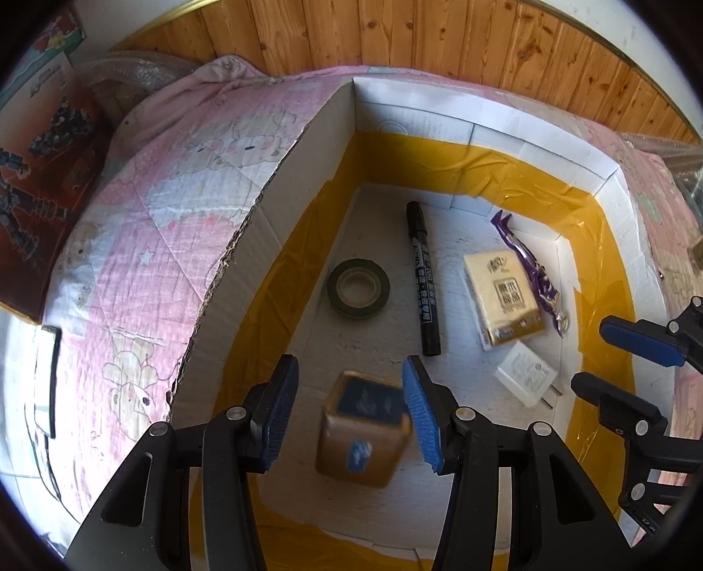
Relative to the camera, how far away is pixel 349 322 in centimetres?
20.4

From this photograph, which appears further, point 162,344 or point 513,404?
point 162,344

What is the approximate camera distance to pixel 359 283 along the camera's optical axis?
21.0 centimetres

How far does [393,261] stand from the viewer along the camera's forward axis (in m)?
0.220

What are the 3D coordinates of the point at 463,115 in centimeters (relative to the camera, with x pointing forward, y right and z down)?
(14.6, 7.9, -12.1)

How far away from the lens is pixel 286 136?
30.5cm

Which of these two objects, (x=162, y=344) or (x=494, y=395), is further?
(x=162, y=344)

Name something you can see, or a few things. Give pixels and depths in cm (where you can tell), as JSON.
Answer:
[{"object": "blurred small brown box", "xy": [360, 431]}, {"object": "tissue pack", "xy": [503, 299], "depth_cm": 17.6}, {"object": "white cardboard box", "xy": [281, 185]}, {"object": "wood-panelled wall", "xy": [395, 39]}, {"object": "black marker", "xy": [421, 286], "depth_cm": 19.8}, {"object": "tape roll", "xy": [358, 288], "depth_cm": 20.9}]

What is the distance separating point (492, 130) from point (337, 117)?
0.361 ft

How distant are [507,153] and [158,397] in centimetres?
35.6

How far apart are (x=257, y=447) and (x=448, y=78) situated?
580 mm

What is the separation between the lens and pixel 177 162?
31.1 centimetres

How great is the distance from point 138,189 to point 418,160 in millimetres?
395

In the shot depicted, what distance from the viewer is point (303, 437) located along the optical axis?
172 millimetres

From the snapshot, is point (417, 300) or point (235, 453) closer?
point (235, 453)

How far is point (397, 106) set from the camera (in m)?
0.158

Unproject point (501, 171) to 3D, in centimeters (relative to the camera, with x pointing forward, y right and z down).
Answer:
(17.8, 12.3, -9.6)

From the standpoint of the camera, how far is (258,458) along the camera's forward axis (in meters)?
0.063
